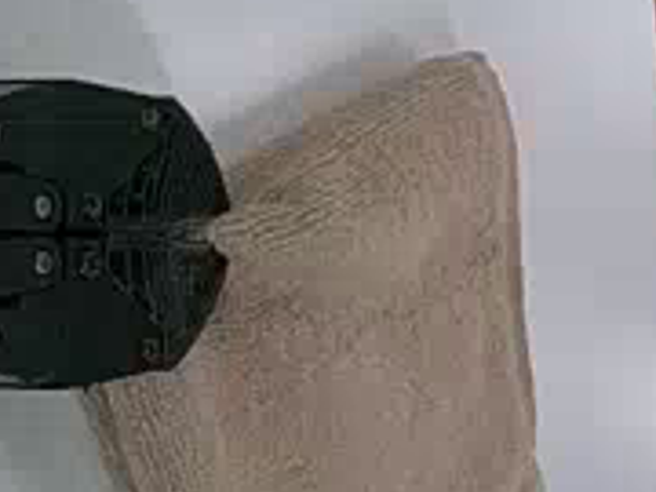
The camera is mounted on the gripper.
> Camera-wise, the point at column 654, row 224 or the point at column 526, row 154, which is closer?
point at column 526, row 154
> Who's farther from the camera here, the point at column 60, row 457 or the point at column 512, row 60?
point at column 512, row 60
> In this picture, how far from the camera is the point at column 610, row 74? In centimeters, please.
40.5
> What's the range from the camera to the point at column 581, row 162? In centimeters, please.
39.4
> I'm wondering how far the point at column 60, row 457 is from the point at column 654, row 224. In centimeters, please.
36.4
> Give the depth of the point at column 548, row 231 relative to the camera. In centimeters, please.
38.1
